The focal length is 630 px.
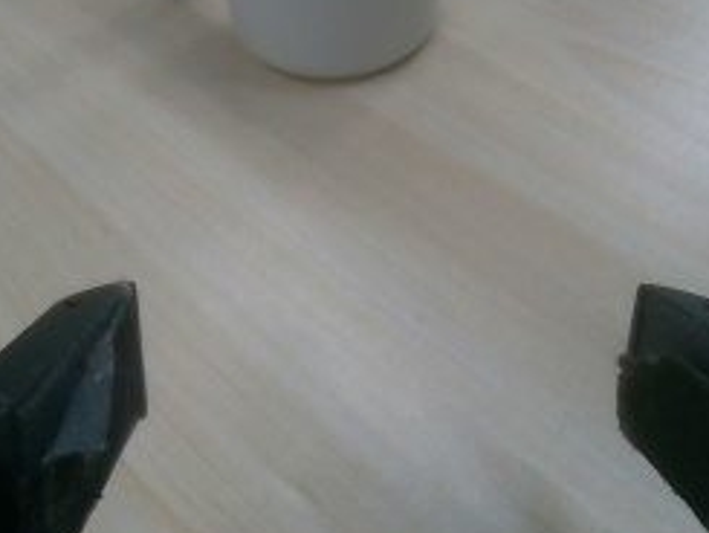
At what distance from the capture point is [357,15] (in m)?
0.184

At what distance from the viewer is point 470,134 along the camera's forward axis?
18.7 cm

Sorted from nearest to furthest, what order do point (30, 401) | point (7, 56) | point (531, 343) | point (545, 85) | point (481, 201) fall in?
point (30, 401) → point (531, 343) → point (481, 201) → point (545, 85) → point (7, 56)

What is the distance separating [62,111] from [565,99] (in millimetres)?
161

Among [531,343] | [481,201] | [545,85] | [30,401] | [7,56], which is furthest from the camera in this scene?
[7,56]

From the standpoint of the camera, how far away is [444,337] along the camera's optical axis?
0.491ft

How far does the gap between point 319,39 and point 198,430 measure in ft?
0.389

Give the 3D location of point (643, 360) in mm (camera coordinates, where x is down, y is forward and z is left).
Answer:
(14, 93, -42)

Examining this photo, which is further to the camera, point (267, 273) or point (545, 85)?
point (545, 85)

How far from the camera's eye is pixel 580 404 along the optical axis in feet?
0.455

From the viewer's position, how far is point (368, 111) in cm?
19.5

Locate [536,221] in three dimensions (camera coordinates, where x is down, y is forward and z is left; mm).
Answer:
(-12, 167, -48)

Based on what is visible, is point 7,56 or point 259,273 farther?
point 7,56

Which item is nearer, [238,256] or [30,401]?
[30,401]

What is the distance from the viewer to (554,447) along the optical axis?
134 millimetres

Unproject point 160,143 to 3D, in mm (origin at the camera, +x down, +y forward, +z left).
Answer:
(-38, 192, 60)

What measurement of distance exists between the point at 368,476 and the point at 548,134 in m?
0.111

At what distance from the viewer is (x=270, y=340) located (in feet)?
0.496

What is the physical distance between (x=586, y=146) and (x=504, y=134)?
0.023 m

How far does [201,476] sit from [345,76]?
13.0 cm

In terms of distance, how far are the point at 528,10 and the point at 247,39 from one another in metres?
0.097

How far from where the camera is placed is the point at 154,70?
21.3cm

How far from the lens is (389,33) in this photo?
194 mm
